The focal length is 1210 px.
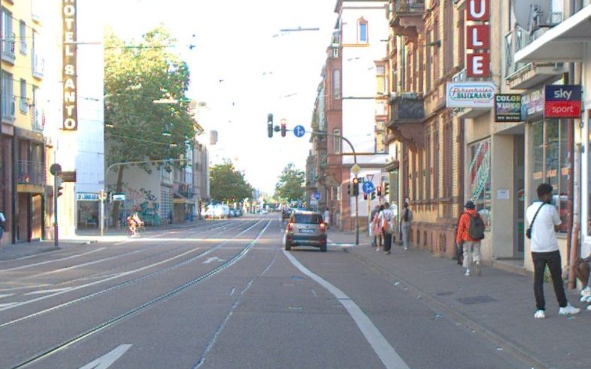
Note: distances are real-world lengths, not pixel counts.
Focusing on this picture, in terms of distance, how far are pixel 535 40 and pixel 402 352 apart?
24.4ft

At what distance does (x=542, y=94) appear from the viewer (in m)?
24.1

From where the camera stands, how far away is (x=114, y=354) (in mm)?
13245

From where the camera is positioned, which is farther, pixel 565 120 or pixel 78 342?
pixel 565 120

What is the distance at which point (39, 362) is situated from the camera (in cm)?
1266

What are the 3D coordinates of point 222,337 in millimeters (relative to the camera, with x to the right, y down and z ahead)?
(-905, 1820, 15039)

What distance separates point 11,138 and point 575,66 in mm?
40284

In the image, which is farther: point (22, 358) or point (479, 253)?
point (479, 253)

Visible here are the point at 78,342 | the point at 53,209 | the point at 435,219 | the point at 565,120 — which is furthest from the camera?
the point at 53,209

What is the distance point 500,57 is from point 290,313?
13.0m

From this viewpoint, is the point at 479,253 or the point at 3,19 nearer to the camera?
the point at 479,253

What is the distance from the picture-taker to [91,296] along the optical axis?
72.3 feet

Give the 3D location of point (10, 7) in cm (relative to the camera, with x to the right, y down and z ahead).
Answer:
(-1324, -784, 5678)

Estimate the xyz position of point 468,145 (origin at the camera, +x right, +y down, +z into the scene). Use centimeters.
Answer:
(502, -107, 3507)

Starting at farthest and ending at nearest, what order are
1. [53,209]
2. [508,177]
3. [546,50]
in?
[53,209] → [508,177] → [546,50]

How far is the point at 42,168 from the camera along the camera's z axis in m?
61.2

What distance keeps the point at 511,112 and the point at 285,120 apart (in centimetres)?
3315

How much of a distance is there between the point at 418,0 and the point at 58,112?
2892cm

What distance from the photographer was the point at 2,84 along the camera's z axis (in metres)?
55.7

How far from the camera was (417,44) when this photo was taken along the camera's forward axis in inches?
1861

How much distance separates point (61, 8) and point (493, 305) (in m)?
55.7

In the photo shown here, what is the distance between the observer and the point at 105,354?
43.4 ft

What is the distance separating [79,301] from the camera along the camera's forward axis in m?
20.8
